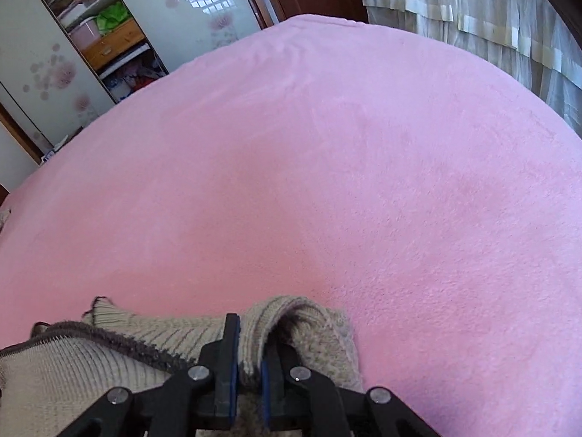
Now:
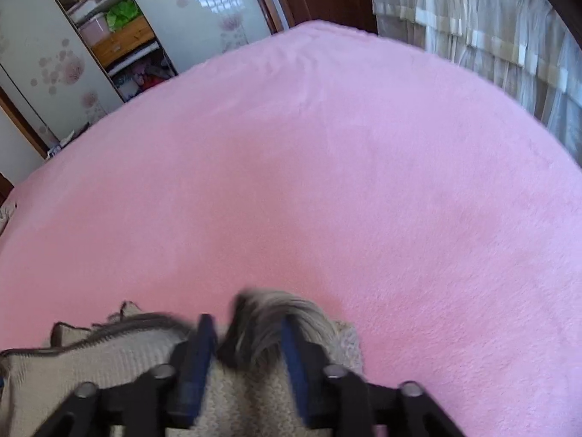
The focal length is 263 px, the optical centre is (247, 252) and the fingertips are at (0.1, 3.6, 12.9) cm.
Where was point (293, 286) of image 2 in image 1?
[278, 271]
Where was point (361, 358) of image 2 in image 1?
[357, 352]
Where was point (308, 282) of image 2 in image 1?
[296, 267]
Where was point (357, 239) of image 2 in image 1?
[349, 217]
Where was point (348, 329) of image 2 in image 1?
[341, 319]
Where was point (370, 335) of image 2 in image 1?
[368, 325]
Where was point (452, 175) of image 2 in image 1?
[451, 146]
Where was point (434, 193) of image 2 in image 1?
[432, 165]
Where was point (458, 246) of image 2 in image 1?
[465, 220]
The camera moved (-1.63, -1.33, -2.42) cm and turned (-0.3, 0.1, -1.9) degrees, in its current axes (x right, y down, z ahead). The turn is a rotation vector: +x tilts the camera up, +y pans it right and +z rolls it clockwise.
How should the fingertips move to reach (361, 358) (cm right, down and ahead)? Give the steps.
Same point in image 1: (357, 352)
Lens distortion: too large to triangulate
Depth by eye ≈ 15.0 cm
Right of the camera ≈ 7.5 cm
Down from the camera ≈ 6.9 cm
From the fingertips = (right, down, depth) - fingertips = (7.5, 6.9, 15.0) - (0.1, 3.6, 12.9) = (7.4, 3.3, 2.1) cm
Between the fingers? no
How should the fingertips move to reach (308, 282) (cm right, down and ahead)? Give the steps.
Same point in image 1: (296, 267)
Lens distortion: small
Without the rotation = (296, 267) rotated by (0.3, -0.1, 1.9) degrees = (295, 267)
Disparity in y = 267 - 282 = -15 px
Pixels from centre = 267 - 252 = 15 px
Depth = (focal length * move down - pixels from centre * move ahead) / disparity = (263 * (-1.33) - 15 * (-2.42)) / (-15) = (-349.79 - (-36.3)) / (-15) = -313.49 / (-15) = 20.9 cm
Right of the camera = (x - centre x) * depth / focal length = (308 - 247) * 20.9 / 263 = 4.8 cm
Down from the camera = (y - centre y) * depth / focal length = (282 - 252) * 20.9 / 263 = 2.4 cm
From the fingertips = (right, down, depth) - fingertips = (4.8, 2.4, 20.9) - (0.1, 3.6, 12.9) = (4.7, -1.2, 8.0) cm
Between the fingers? no
